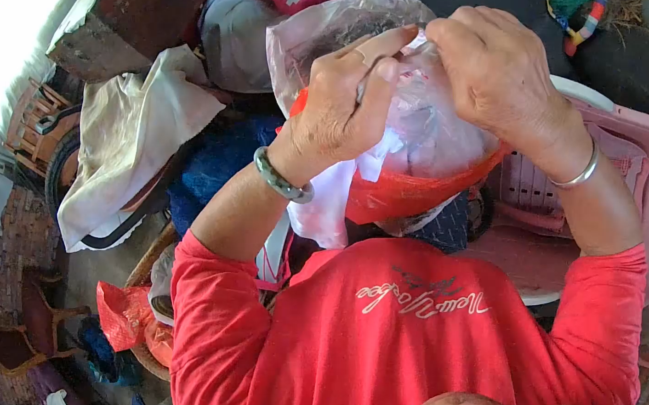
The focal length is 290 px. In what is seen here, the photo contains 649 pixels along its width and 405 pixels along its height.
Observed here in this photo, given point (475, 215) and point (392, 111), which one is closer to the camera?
point (392, 111)

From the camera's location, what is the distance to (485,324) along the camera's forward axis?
8.83 inches

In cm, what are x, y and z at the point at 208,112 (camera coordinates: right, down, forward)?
(-28.1, -20.5, 61.1)

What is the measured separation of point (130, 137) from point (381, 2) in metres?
0.776

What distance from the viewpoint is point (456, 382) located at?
0.167 meters

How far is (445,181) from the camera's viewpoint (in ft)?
1.077

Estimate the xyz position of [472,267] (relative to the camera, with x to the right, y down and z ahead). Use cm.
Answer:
(17.6, 8.2, 30.6)

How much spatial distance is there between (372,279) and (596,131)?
0.861 m

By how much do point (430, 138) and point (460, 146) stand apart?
0.174ft

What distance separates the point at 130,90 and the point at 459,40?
2.874 ft

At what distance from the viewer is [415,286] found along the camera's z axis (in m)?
0.289

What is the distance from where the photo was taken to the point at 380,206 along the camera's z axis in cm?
36.9

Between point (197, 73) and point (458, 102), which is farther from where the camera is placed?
point (197, 73)

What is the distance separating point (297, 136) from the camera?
239mm

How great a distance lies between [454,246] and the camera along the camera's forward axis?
0.542 m

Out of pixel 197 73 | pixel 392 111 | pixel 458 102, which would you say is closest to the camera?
pixel 458 102

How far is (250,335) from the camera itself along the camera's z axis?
22.6cm

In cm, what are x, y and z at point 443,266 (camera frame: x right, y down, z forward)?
(14.3, 8.1, 32.0)

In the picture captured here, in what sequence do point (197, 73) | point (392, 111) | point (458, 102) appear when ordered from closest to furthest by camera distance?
point (458, 102), point (392, 111), point (197, 73)

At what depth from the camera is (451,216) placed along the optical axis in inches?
21.95

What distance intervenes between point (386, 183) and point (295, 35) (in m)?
0.330

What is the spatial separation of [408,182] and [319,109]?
16.0cm

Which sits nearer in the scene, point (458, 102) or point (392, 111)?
point (458, 102)
